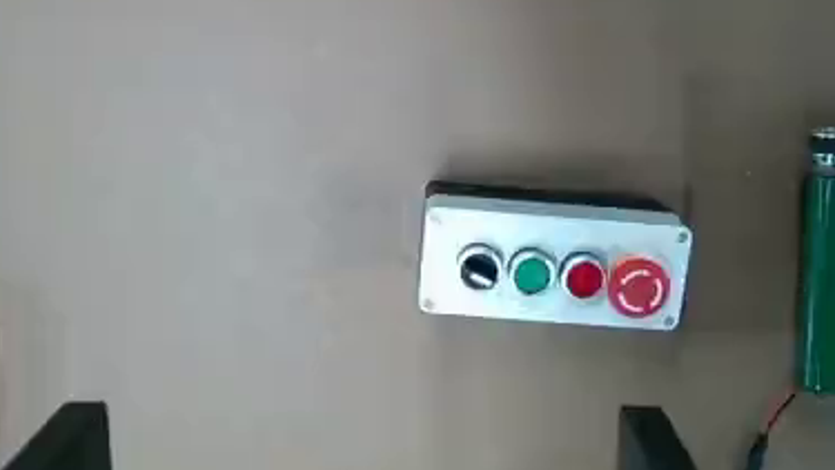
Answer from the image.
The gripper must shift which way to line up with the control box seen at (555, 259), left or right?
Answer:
right
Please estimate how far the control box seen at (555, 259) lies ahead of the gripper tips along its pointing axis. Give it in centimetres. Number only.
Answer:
38.8
